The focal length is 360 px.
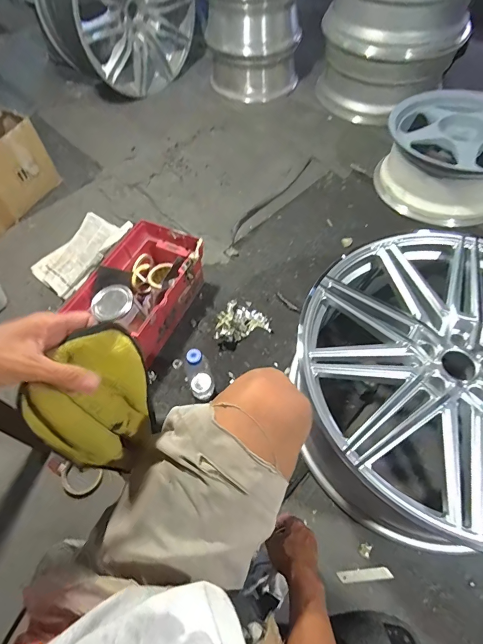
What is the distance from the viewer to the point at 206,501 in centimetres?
36.9

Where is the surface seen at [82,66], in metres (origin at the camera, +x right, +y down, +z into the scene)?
(-0.682, -1.092, 1.539)

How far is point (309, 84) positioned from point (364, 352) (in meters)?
1.481

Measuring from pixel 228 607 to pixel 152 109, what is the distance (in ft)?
5.902

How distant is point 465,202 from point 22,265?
1382 mm

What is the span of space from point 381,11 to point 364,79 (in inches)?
8.14

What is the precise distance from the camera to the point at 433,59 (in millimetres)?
1305

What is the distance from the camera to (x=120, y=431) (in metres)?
0.479

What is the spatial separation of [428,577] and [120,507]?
596 mm

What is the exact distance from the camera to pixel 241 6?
1.329 metres

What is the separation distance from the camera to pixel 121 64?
4.716ft

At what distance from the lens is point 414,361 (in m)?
0.649

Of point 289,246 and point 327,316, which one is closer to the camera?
point 327,316

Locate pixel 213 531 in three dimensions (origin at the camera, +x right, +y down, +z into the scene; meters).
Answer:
(-0.029, 0.218, 0.375)

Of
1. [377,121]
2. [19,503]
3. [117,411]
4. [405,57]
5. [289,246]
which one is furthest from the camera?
[377,121]

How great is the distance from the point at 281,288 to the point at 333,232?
0.272 m

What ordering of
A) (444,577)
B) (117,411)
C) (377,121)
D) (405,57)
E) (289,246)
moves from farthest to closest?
(377,121) > (405,57) > (289,246) > (444,577) > (117,411)

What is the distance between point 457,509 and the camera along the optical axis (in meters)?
0.512

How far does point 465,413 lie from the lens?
598 millimetres

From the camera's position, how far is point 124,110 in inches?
62.83

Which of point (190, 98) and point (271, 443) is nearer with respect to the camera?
point (271, 443)

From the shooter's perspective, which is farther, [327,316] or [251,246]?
[251,246]

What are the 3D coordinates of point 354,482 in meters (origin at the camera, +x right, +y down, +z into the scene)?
(0.233, 0.332, 0.745)
